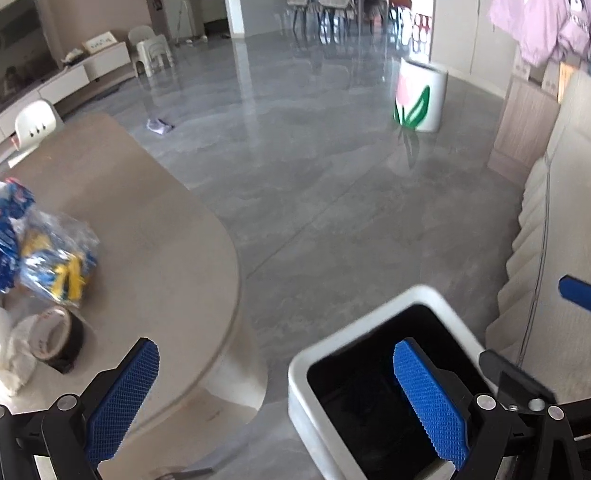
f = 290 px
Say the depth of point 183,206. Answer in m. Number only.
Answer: 0.259
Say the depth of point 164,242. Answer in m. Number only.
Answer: 0.231
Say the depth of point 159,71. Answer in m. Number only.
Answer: 2.260
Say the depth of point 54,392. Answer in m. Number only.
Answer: 0.137
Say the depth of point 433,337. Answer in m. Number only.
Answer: 0.314
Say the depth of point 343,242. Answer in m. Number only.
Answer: 0.749
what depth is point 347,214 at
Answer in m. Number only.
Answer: 0.814
